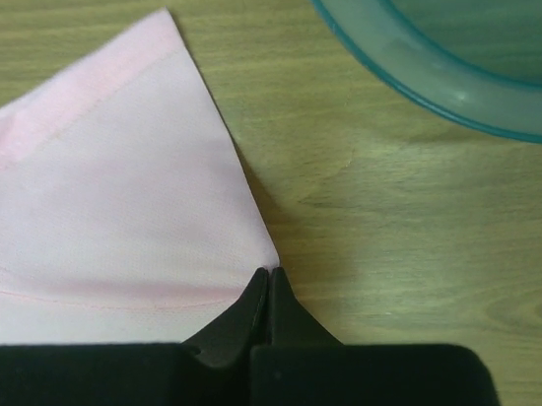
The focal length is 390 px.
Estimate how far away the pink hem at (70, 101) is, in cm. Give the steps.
Physical size: about 2.0 cm
Edges: (55, 75), (79, 116)
Size in pixels = sqrt((79 - 55)^2 + (116 - 75)^2) = 48 px
Distance from the camera = focal length * physical size / size in pixels = 390 * 2.0 / 48 = 16.2 cm
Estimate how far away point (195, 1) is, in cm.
16.0
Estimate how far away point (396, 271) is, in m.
0.179
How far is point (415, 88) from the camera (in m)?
0.090
